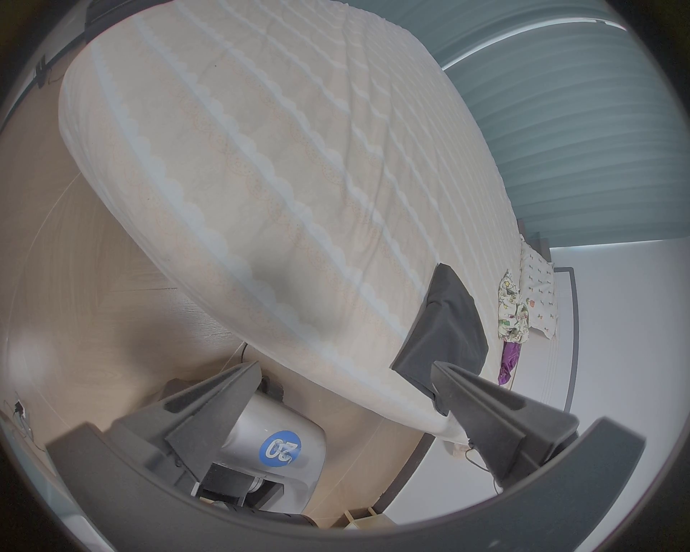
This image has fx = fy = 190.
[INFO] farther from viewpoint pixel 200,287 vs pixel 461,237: pixel 461,237
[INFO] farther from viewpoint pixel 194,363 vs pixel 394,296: pixel 194,363
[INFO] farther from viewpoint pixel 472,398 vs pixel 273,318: pixel 273,318
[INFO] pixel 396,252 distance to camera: 9 inches
